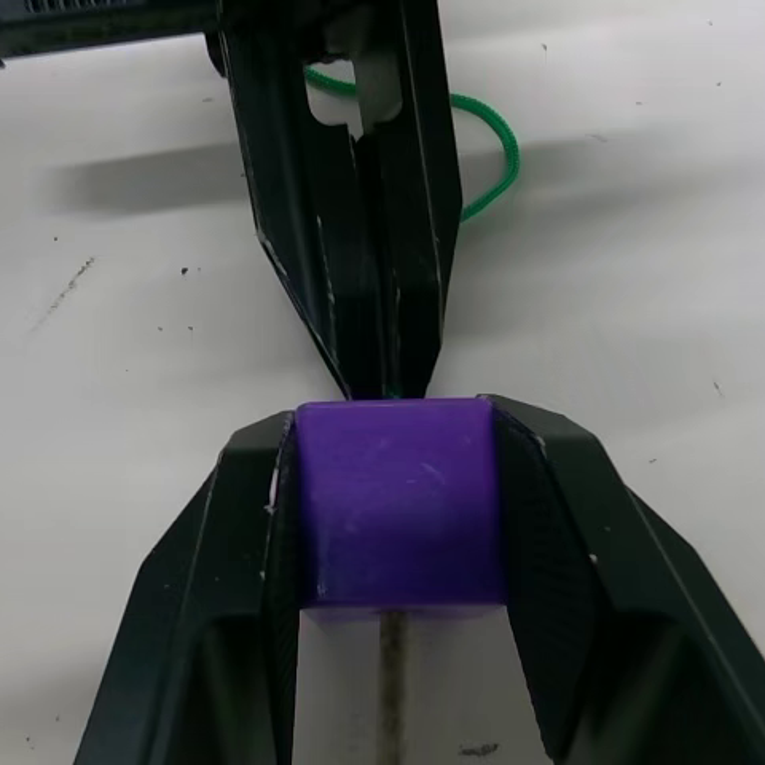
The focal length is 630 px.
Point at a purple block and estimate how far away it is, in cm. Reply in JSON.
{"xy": [400, 498], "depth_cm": 8.2}
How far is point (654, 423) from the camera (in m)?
0.121
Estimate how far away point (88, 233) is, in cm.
14.4
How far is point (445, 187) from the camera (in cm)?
10.1
